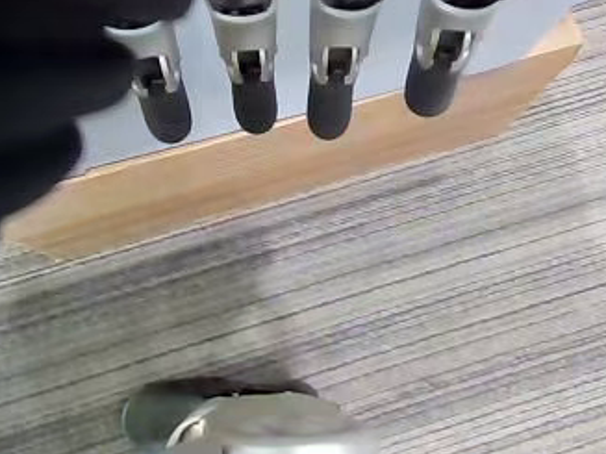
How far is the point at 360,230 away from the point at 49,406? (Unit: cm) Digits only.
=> 34.8
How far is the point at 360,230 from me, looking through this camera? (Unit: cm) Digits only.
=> 61.8
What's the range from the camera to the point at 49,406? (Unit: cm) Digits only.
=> 54.9
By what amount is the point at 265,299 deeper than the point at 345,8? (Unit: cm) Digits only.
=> 45.4
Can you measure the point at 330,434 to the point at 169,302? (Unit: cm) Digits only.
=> 31.4
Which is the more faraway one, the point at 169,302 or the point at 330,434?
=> point at 169,302
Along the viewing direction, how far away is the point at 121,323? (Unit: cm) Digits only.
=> 57.2
